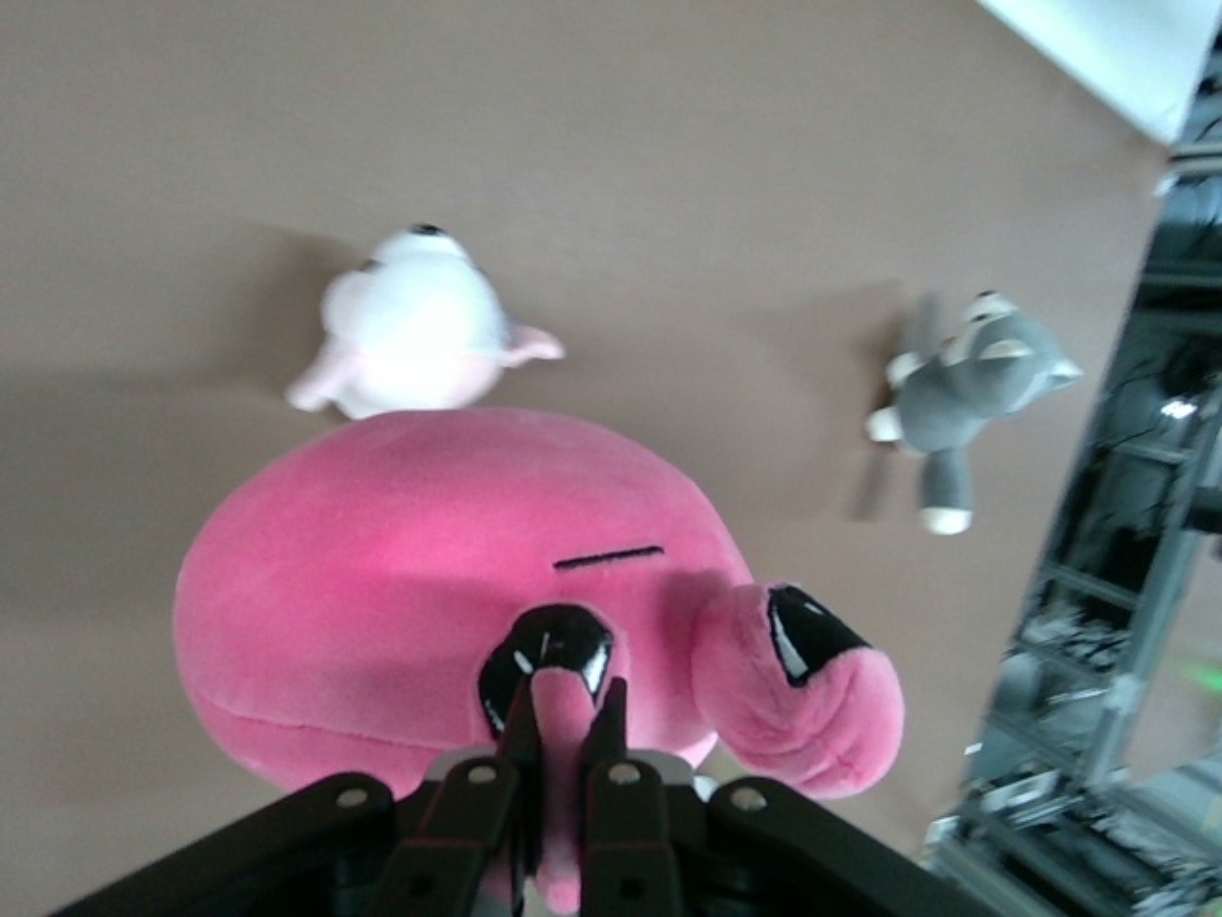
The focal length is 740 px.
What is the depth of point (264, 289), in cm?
51.7
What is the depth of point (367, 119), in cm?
52.0
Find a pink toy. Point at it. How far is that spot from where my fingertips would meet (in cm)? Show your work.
Where the fingertips would meet: at (570, 746), depth ≈ 16.4 cm
Pink toy: at (426, 558), depth ≈ 18.2 cm
Ahead = object depth - fingertip depth = 18.2 - 16.4 = 1.8 cm
Right of the fingertips ≈ -3.7 cm
Down from the fingertips ≈ -4.0 cm
Straight-line distance = √(ahead² + right² + down²) = √(1.8² + (-3.7)² + (-4.0)²) = 5.7 cm
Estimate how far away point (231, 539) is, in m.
0.18
